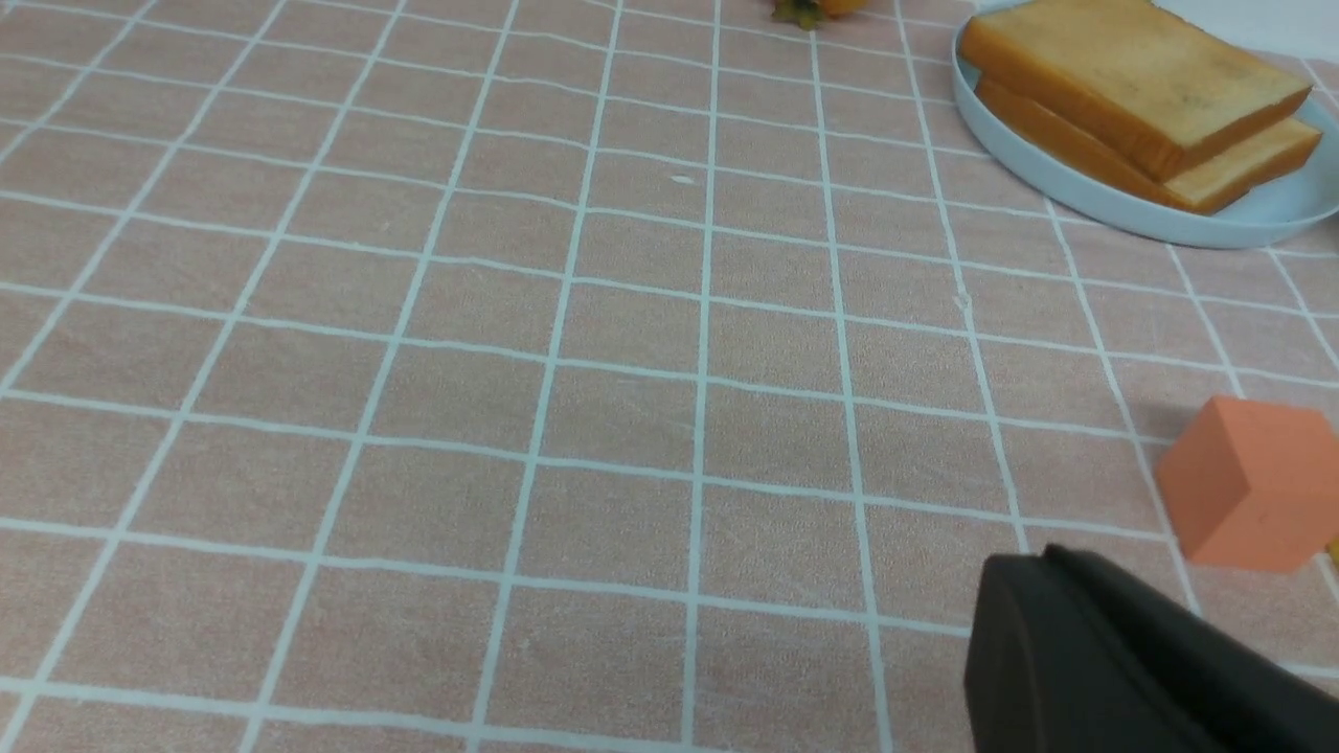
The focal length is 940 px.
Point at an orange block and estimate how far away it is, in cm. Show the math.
Position in the image: (1250, 482)
Endpoints: (1246, 401), (1246, 569)
Span in pixels = 569 - 401 = 168 px
Actual span ≈ 5.0 cm
Depth = focal length × actual span / span in pixels = 940 × 5.0 / 168 = 28.0 cm
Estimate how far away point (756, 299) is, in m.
0.335
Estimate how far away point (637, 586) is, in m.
0.250
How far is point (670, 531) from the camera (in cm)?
26.3
